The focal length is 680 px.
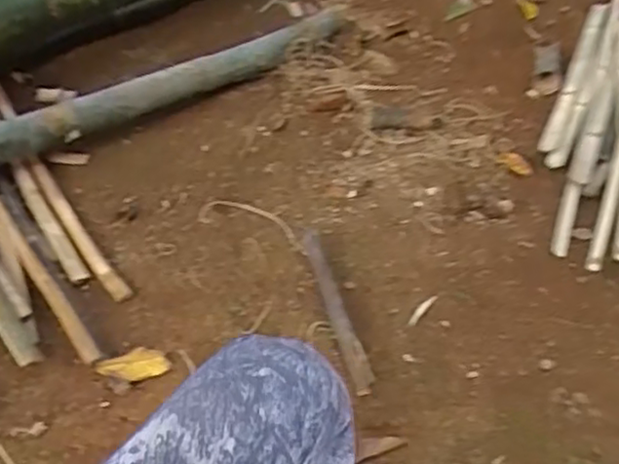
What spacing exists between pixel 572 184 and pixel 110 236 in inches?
35.25

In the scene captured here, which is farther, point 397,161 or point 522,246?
point 397,161

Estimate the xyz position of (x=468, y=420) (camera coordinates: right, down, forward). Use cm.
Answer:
(22.2, 26.4, 96.4)

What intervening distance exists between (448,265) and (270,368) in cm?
80.0

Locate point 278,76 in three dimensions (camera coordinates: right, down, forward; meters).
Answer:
(-0.077, -0.384, 1.675)

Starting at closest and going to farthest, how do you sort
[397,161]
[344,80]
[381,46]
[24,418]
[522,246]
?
[24,418]
[522,246]
[397,161]
[344,80]
[381,46]

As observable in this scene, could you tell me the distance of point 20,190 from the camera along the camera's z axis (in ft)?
4.34

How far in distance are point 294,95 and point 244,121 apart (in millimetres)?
170

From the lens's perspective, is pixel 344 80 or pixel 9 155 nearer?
pixel 9 155

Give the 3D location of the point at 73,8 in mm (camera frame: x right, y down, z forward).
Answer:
(-596, -565, 1693)

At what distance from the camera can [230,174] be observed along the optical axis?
1.43 m

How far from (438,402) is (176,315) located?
42.0 cm

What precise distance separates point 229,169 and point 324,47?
20.01 inches

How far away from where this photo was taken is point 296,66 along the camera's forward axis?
1715mm

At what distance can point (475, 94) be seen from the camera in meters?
1.64

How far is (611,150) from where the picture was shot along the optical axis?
1.43 meters

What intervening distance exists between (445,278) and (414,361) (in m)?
0.20

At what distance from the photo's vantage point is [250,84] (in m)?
1.64

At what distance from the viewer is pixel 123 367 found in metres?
0.97

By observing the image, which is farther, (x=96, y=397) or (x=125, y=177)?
(x=125, y=177)

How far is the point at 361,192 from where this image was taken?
53.12 inches

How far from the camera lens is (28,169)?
1383 mm

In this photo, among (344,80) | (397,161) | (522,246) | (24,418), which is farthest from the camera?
(344,80)
